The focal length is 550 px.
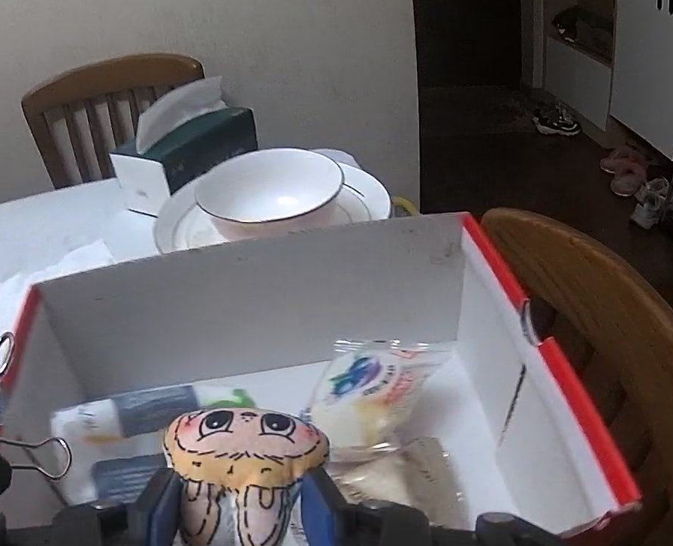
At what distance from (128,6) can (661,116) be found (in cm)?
195.2

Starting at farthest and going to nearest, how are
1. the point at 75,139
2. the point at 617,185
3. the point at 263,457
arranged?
the point at 617,185 → the point at 75,139 → the point at 263,457

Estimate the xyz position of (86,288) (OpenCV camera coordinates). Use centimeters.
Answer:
(-15.4, 0.7, 32.3)

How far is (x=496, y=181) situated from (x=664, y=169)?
2.566ft

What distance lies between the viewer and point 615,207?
2.017 meters

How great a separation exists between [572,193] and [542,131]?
554 mm

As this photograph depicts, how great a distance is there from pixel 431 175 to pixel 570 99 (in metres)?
1.082

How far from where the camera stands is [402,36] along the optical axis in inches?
49.59

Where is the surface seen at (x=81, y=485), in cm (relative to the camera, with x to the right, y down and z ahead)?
(-13.6, 11.4, 26.3)

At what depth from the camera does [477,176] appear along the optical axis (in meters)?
2.211

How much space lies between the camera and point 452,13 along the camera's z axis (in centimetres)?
271.1

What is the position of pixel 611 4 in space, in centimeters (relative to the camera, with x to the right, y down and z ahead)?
(125.6, -121.4, 207.7)

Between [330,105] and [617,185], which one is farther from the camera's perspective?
[617,185]

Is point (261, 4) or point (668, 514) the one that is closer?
point (668, 514)

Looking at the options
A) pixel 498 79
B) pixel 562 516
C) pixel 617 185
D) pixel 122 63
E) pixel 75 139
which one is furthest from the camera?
pixel 498 79

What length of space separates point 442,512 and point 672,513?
201 mm

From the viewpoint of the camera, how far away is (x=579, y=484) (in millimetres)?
217

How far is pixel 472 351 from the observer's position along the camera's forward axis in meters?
0.364

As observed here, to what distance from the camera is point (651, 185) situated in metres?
1.956

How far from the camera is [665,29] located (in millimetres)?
1747

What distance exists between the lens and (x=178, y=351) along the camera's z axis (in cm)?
36.4

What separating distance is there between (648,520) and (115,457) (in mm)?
371
